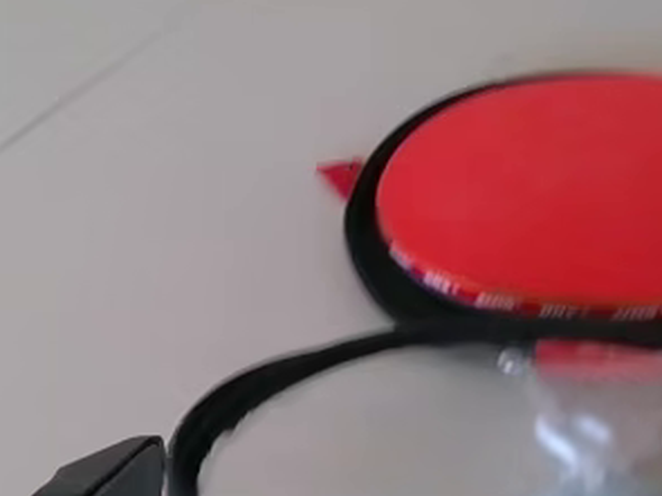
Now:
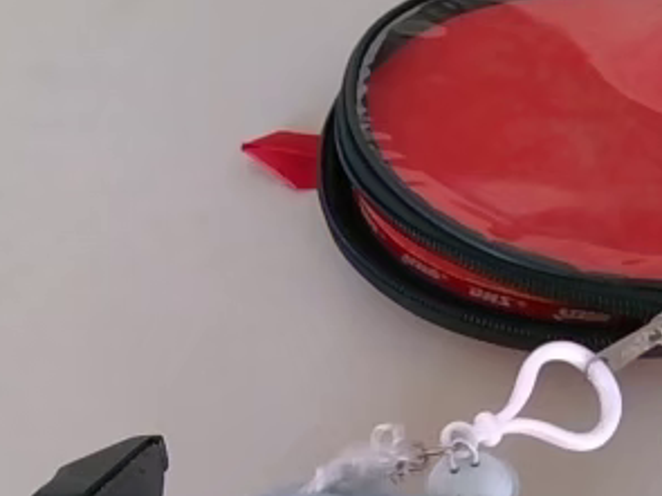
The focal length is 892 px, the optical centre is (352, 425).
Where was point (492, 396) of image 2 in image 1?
out of view
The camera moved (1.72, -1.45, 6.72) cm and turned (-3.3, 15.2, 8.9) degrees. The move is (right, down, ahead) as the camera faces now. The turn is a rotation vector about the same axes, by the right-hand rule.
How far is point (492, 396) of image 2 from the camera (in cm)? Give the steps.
Match in image 1: out of view, so can't triangulate
Estimated depth ≈ 24.4 cm
